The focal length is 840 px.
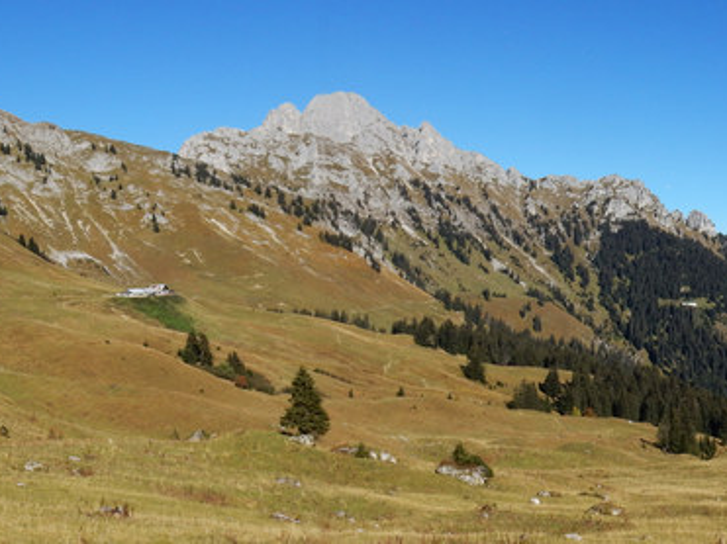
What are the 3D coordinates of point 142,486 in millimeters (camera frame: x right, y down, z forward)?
(-8600, 8246, 31722)

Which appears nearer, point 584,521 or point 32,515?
point 32,515

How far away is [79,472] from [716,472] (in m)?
68.2

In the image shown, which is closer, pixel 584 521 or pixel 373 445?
pixel 584 521

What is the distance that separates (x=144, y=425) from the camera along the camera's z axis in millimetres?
65484

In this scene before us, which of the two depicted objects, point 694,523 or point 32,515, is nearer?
point 32,515

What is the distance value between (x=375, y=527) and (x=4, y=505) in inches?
530

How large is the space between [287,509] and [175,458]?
9819 mm

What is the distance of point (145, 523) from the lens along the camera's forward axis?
77.4 ft

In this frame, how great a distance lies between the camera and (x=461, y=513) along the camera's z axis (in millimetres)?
36604

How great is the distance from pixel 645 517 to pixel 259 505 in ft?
65.5

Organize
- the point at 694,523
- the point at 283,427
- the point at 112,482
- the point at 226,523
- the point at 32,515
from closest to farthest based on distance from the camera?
the point at 32,515
the point at 226,523
the point at 112,482
the point at 694,523
the point at 283,427

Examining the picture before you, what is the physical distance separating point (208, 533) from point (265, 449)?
67.5 ft

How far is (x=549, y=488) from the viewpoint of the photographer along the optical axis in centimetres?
5428

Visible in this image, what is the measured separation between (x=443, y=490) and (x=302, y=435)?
51.9 ft

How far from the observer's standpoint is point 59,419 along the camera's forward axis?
197ft

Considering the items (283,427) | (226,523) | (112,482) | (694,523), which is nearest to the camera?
(226,523)

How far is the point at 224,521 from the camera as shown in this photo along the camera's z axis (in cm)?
2672

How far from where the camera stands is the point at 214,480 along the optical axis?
35.4 metres

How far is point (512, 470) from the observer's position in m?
72.1

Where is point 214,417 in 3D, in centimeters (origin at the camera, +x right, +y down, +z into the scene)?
(-1276, 1230, 7002)

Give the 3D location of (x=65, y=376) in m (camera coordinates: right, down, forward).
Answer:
(-28.18, 9.84, 77.01)

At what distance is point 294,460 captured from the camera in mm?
43350
